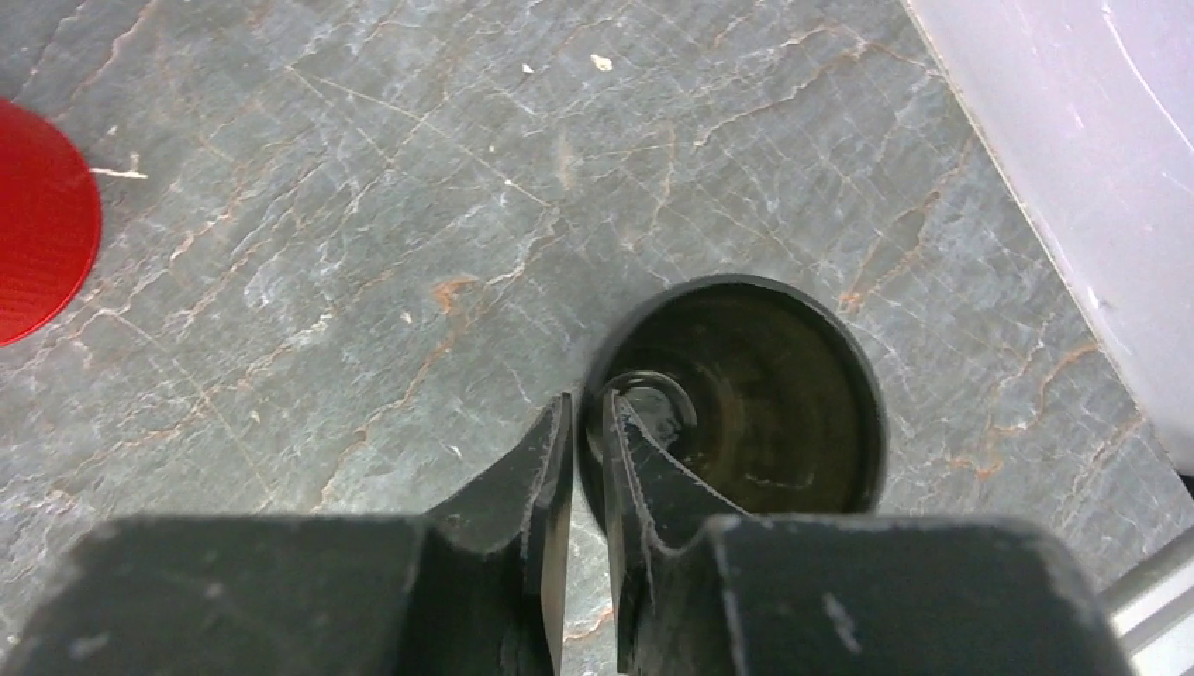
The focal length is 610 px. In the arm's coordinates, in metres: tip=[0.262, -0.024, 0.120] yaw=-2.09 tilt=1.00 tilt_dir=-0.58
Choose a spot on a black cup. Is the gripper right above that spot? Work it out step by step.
Black cup: at (731, 359)
Where the gripper would land: (566, 408)
Gap right in the image ≈ 0.053 m
Gap up in the image ≈ 0.016 m
Image right, in the arm's axes = (cos(yaw), sin(yaw)) = (cos(-2.09), sin(-2.09)) = (-0.496, -0.868)
Image up, in the arm's axes = (-sin(yaw), cos(yaw)) = (0.868, -0.496)
Move = gap right * image right + gap up * image up = 0.053 * (-0.496, -0.868) + 0.016 * (0.868, -0.496) = (-0.012, -0.054) m
Target = tip + move = (0.262, -0.024) + (-0.012, -0.054) = (0.250, -0.078) m
Length of the move = sqrt((-0.012)^2 + (-0.054)^2) = 0.055 m
Lined up (within 0.02 m)? 0.055 >= 0.02, so no
